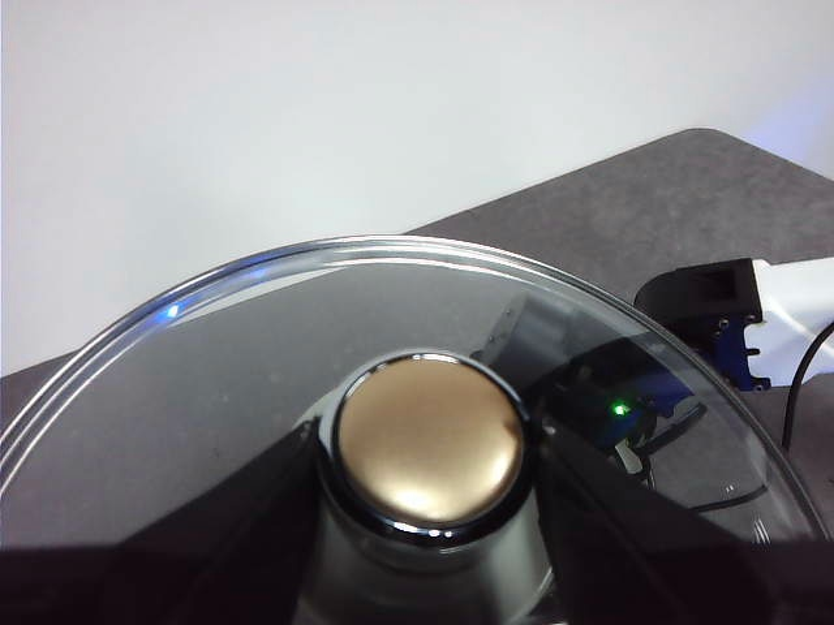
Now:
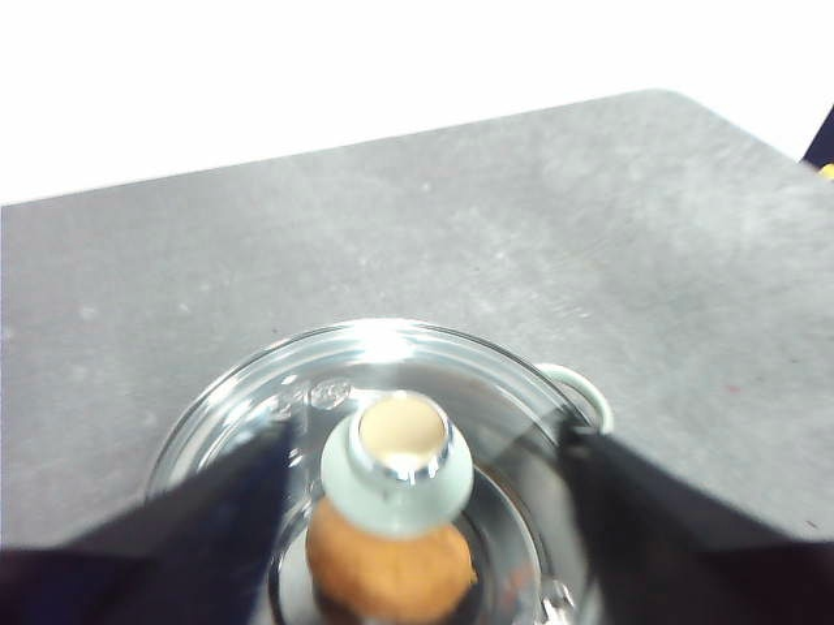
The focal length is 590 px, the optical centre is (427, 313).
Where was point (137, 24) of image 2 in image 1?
[283, 172]
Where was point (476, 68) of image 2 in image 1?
[527, 148]
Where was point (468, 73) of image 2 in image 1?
[521, 153]
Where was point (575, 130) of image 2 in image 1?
[618, 181]
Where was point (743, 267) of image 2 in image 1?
hidden
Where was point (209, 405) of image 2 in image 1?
hidden
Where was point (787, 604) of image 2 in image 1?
on the gripper
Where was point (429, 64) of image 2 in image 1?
[489, 153]
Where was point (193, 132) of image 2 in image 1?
[323, 236]
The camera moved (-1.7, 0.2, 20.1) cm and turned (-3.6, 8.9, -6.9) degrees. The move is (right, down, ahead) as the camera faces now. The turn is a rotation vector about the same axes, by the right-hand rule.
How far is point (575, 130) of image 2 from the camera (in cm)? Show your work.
Match in image 1: (618, 181)
Lens distortion: small
Without the rotation = (618, 181) rotated by (3.6, -8.9, 6.9) degrees = (539, 166)
Parallax in x = 539 - 575 = -36 px
Pixels from centre = 539 - 427 = 112 px
Depth = (focal length · move right - pixels from centre · move ahead) / parallax = (590 · (-1.7) - 112 · 20.1) / (-36) = (-1003 - 2251.2) / (-36) = -3254.2 / (-36) = 90.4 cm
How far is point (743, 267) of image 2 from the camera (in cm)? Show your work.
Match in image 1: hidden, so can't triangulate
Depth ≈ 69.2 cm
